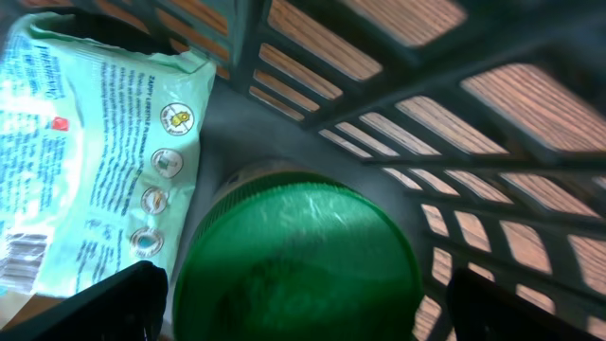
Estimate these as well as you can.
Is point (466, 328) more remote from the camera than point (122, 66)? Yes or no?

no

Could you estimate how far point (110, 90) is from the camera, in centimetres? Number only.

11.3

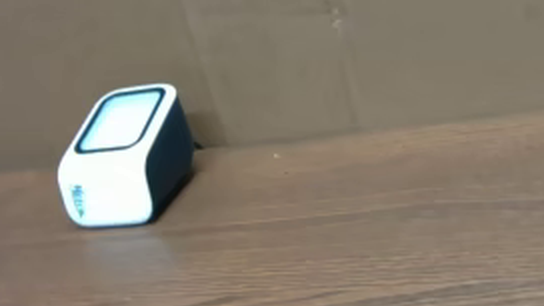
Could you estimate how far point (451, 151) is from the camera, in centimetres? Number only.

56.0

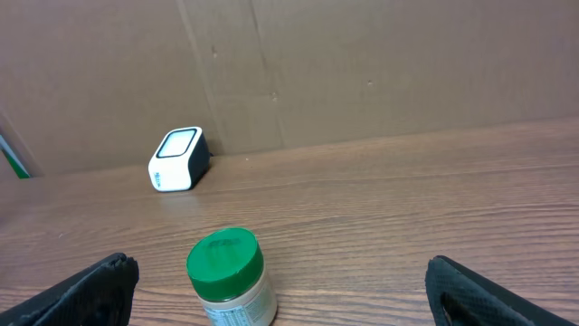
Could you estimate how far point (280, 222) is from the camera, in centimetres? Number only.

42.1

